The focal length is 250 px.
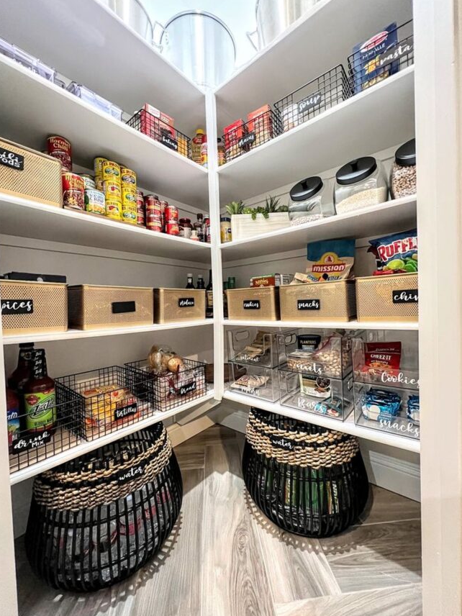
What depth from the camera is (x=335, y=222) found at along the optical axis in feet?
3.11

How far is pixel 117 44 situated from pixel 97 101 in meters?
0.30

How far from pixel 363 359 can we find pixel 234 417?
3.71 feet

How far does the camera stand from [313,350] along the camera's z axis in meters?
1.20

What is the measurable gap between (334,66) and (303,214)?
0.69 meters

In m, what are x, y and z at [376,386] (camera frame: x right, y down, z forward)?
(0.58, 0.31, 0.98)

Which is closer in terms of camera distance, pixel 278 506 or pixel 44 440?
pixel 44 440

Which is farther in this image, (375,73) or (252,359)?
(252,359)

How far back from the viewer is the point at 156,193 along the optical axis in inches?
57.3

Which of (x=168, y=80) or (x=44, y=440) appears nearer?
(x=44, y=440)

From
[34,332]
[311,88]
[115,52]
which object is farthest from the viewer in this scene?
[311,88]

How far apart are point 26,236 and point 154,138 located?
0.68m

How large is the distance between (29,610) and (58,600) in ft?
0.26

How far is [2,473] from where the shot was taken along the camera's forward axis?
0.62 meters

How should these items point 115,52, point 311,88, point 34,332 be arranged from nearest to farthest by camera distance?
point 34,332, point 115,52, point 311,88

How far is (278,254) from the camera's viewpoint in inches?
59.6

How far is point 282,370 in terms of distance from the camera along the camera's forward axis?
3.84ft

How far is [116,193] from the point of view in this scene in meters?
0.99

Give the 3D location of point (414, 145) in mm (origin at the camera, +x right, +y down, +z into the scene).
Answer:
(596, -530, 810)

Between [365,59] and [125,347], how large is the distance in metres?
1.59

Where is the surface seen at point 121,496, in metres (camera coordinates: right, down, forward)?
(-0.39, 0.67, 0.88)

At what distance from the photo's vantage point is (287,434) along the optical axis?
103 centimetres

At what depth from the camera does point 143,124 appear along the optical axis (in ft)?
3.47
